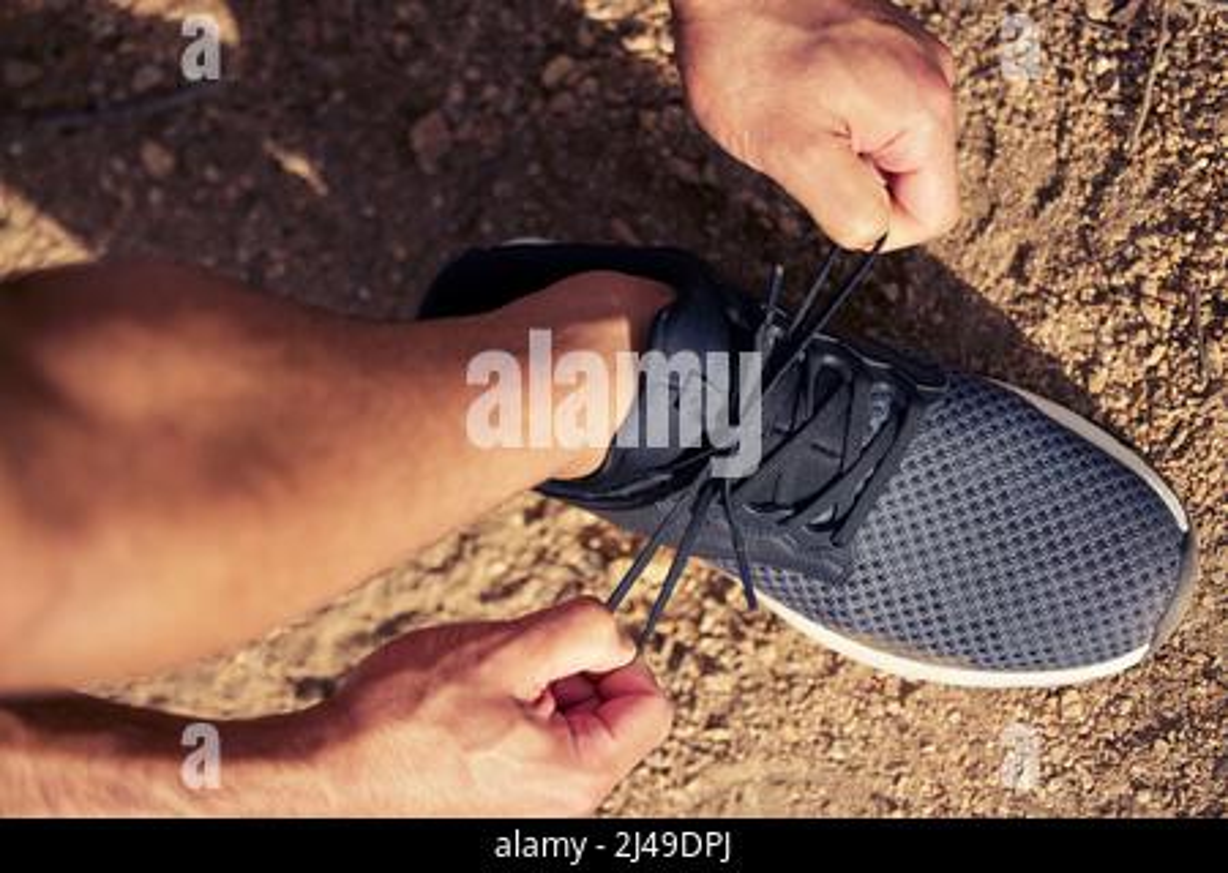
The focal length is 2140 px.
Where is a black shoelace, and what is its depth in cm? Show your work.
Location: (833, 497)
Edges: (642, 645), (882, 241)
Size in pixels = sqrt((882 - 642)^2 + (645 - 241)^2) = 470 px
Actual size: about 16.8 cm
Depth = focal length * actual size / size in pixels = 2140 * 16.8 / 470 = 76.5 cm
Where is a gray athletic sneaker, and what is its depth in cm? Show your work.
Location: (877, 486)
Edges: (435, 285), (1172, 623)
Size in pixels = sqrt((1172 - 435)^2 + (623 - 285)^2) = 811 px
Actual size: about 29.7 cm
Depth = focal length * actual size / size in pixels = 2140 * 29.7 / 811 = 78.4 cm
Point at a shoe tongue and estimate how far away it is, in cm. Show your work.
Location: (667, 372)
Edges: (620, 484), (721, 296)
Size in pixels = sqrt((721 - 620)^2 + (484 - 296)^2) = 213 px
Actual size: about 7.1 cm
Depth = focal length * actual size / size in pixels = 2140 * 7.1 / 213 = 71.3 cm
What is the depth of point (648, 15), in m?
0.842
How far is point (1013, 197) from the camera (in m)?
0.824
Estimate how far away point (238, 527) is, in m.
0.601
